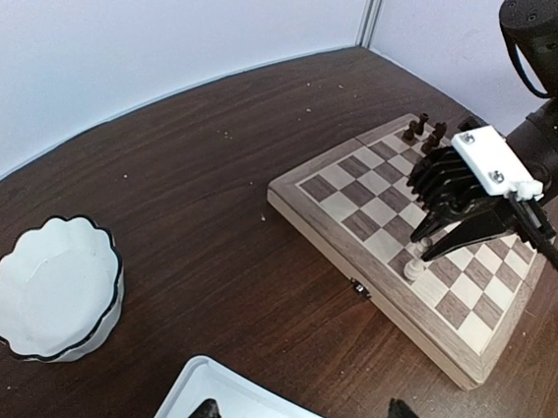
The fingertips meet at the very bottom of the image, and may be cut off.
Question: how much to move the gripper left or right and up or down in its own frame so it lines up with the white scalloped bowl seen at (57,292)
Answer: 9.2 in to the left, then 2.3 in down

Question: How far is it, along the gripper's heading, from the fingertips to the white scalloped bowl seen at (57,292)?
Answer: 5.8 in

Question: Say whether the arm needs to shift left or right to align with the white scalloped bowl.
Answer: Left

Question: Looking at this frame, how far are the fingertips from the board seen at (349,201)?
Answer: 10.8 in

